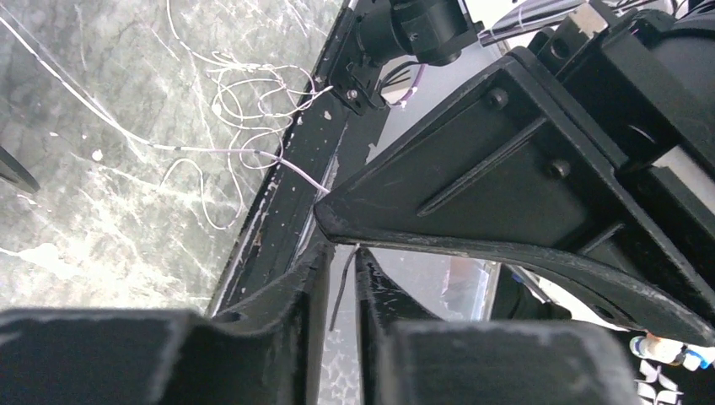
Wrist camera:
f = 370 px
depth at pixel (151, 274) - 0.303 m
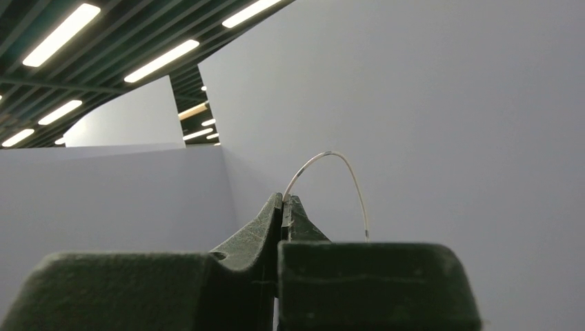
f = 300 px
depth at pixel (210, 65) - 1.085 m
